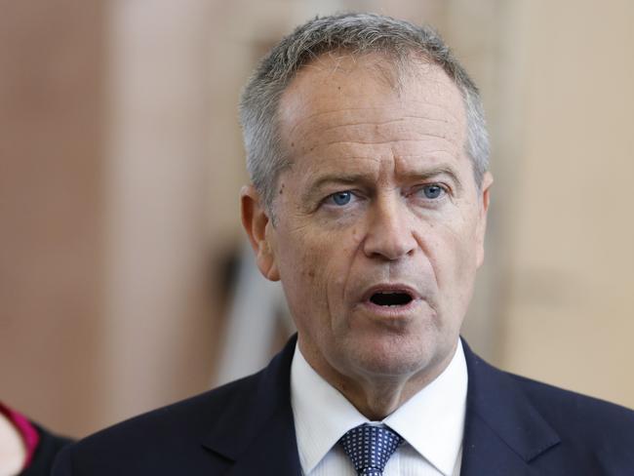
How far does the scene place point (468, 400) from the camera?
6840 mm

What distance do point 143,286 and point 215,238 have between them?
64 cm

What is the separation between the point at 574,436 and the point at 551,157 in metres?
8.78

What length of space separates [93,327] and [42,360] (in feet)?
1.02

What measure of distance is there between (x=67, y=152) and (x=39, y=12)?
0.71m

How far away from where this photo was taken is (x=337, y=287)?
21.6ft

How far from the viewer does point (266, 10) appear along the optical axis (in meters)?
15.6

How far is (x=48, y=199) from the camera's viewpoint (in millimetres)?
14961

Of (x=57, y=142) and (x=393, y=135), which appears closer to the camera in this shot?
(x=393, y=135)

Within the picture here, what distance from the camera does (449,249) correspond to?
21.6ft

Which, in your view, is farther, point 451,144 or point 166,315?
point 166,315

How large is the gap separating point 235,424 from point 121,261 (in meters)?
8.19

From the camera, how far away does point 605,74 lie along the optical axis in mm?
15234

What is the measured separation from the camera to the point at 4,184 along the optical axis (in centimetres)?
1491

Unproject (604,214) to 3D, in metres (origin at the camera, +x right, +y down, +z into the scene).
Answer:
(1.44, -0.12, 15.20)

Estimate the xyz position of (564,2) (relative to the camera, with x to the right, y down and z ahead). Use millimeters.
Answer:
(1267, -1207, 15492)

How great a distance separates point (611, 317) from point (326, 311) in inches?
339

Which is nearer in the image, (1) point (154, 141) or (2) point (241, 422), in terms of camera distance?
(2) point (241, 422)

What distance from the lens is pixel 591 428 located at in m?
6.72

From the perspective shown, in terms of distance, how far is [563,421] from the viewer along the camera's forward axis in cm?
679

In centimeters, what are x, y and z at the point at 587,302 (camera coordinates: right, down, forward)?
(137, 33, 1530)
